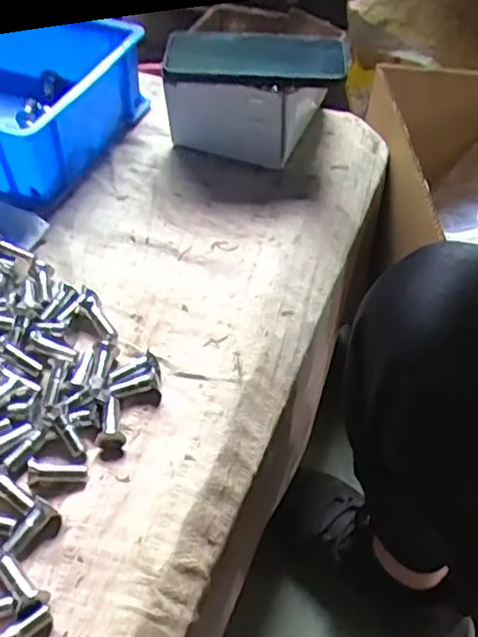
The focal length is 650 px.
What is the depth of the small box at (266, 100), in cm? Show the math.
Edges: (162, 75), (346, 75)
Physical size ≈ 17.4 cm
Size in the image = 346 - 162 = 184 px
Distance from the camera = focal length * physical size / size in the image = 650 * 17.4 / 184 = 61.5 cm
